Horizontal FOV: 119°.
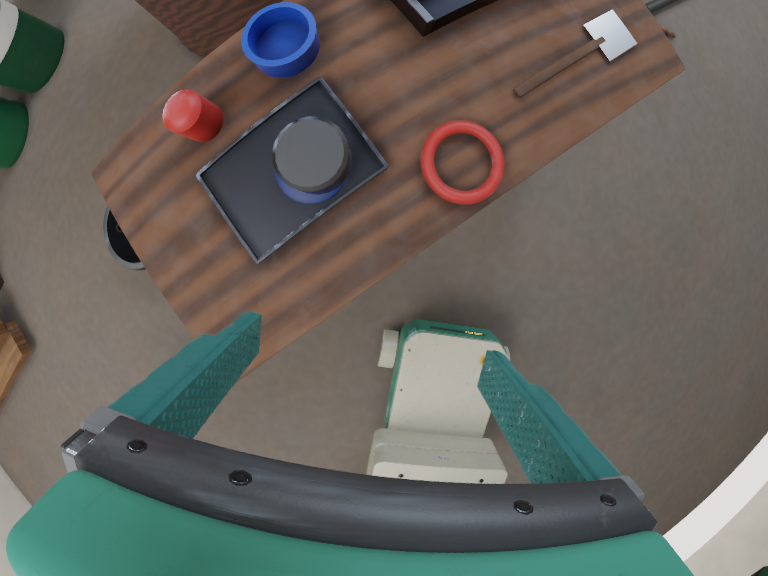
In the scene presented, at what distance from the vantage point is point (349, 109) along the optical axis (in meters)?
0.47

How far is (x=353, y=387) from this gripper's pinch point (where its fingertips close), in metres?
1.28

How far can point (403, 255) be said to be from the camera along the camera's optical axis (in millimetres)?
509

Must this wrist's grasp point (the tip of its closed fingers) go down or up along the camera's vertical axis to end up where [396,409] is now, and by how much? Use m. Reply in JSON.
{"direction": "down", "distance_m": 0.375}

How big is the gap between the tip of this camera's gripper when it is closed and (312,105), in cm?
39.1

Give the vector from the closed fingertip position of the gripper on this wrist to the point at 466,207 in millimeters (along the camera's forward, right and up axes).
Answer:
(293, 121, 148)

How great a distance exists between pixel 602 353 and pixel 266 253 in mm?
1506

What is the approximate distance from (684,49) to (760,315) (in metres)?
1.61

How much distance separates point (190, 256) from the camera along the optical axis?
1.648 ft

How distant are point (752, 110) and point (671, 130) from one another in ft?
2.82

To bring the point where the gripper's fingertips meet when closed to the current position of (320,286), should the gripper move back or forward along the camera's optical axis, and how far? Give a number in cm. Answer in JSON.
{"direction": "forward", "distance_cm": 31.0}

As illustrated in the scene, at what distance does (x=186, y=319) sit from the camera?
0.52m

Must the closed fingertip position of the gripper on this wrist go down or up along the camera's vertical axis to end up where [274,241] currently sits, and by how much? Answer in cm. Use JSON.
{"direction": "up", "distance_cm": 10.0}

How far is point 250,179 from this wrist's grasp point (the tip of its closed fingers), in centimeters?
37.2

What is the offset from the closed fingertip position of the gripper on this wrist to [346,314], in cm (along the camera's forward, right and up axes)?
(116.5, -13.3, -6.2)

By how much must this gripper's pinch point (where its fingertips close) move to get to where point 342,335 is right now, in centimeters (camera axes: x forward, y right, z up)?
(118.0, -15.0, -14.3)

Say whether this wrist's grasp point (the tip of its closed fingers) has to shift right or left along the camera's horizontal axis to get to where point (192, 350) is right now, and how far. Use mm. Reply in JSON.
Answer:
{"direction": "left", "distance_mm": 70}

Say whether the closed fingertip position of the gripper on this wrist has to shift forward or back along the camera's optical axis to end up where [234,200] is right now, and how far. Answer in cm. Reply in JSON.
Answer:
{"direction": "forward", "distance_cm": 27.4}

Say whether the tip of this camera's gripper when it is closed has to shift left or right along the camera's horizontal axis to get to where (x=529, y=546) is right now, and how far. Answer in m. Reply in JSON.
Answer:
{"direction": "right", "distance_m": 0.034}

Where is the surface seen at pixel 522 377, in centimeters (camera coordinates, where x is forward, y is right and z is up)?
(17.0, 6.8, -4.4)
